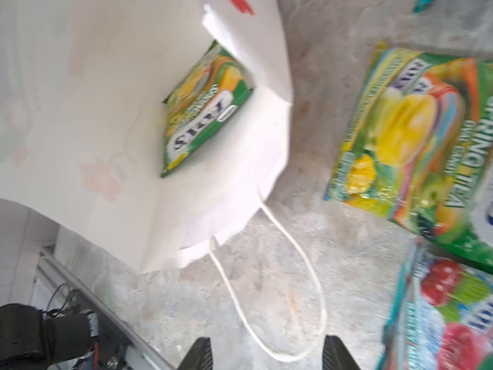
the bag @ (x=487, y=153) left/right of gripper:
Right.
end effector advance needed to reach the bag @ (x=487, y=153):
11.0 cm.
